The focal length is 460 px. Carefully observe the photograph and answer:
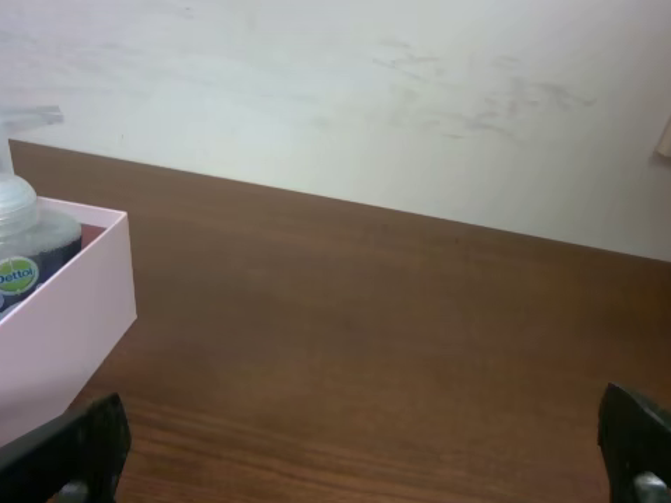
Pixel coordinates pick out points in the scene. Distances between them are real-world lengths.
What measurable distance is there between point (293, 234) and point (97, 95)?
339mm

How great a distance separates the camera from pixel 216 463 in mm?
265

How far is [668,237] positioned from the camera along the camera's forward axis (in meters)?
0.622

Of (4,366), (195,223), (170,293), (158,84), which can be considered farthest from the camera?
(158,84)

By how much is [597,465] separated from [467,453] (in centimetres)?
23.2

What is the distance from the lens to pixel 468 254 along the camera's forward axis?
21.59 inches

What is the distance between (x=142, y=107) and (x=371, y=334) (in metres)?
0.449

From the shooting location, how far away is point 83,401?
290 millimetres

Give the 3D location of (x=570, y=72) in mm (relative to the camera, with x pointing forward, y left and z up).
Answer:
(538, -284, 216)

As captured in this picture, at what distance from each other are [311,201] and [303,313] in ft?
0.815

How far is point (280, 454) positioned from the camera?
0.277m

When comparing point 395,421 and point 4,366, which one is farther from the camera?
point 395,421

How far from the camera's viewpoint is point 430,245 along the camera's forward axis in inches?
21.88

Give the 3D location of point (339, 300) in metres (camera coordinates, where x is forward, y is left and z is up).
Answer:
(0.427, -0.004, -0.046)

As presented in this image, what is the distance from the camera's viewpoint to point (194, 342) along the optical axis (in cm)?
35.0

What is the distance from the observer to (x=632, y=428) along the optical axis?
7.8 cm

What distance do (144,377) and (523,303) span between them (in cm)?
36.4

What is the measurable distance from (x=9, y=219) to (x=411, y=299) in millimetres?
327

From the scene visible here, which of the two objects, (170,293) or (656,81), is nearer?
(170,293)

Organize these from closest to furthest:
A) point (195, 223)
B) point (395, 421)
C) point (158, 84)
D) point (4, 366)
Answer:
1. point (4, 366)
2. point (395, 421)
3. point (195, 223)
4. point (158, 84)

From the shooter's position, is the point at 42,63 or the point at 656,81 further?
the point at 42,63

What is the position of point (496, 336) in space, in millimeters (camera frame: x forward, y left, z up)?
(412, -148, -78)

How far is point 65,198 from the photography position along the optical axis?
51.6 centimetres
